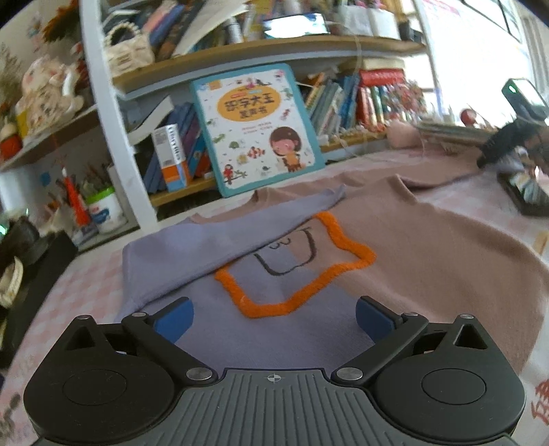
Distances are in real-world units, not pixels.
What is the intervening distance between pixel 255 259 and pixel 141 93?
543 millimetres

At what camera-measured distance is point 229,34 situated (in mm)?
456

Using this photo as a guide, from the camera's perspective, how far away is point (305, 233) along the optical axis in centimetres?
26.8

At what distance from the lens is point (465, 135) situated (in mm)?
409

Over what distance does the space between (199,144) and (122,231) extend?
0.28 m

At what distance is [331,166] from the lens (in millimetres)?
558

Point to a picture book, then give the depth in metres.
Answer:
[257,126], 0.523 metres

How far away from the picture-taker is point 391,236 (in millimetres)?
240

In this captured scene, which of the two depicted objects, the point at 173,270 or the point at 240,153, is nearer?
the point at 173,270

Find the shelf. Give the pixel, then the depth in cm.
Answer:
[268, 47], 47.7 cm

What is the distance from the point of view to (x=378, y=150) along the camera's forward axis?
631mm

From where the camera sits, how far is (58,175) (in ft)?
1.97

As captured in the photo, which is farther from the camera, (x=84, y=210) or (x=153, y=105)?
(x=153, y=105)

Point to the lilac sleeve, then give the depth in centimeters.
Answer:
(219,240), 30.9 centimeters

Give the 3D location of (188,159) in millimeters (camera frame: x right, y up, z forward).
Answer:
(-202, 179, 557)

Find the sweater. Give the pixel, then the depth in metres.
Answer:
(428,260), 0.195 metres

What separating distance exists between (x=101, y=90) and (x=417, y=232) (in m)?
0.58

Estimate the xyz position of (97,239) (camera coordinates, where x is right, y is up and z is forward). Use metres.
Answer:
(-0.432, -0.008, 0.517)

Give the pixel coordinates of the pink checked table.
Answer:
[89, 274]

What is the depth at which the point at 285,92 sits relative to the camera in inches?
20.88

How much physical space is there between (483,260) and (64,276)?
638 mm

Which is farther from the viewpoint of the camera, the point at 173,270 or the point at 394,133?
the point at 394,133
